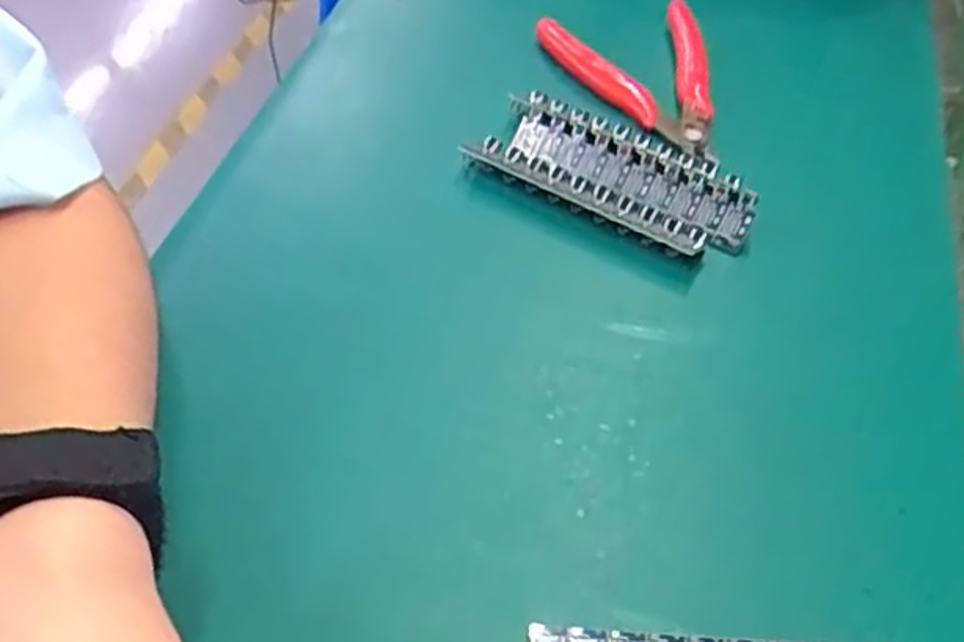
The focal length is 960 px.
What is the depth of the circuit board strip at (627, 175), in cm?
40.2
